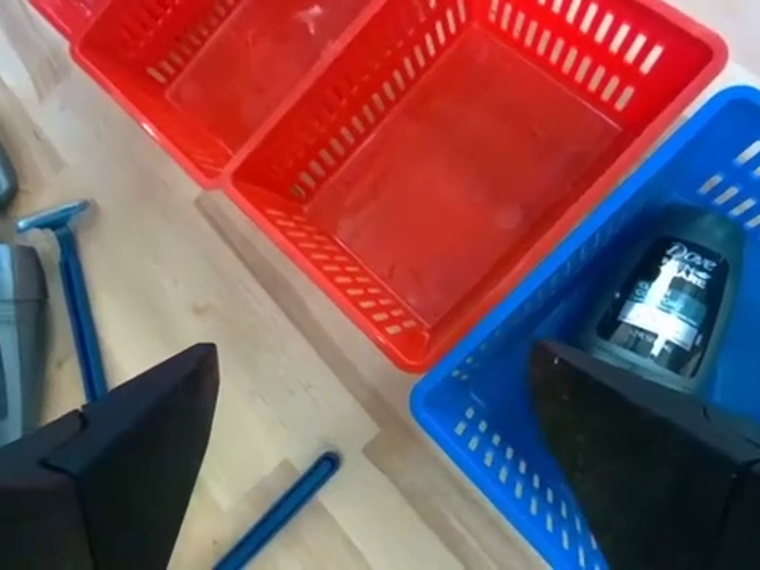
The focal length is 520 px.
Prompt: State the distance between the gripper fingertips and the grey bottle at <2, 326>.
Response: 234 mm

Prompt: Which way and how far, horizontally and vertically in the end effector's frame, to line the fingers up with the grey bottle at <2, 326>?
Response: 180 mm to the left, 57 mm down

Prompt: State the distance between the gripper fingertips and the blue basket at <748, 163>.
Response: 157 mm

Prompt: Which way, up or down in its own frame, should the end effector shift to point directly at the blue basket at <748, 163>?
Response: up

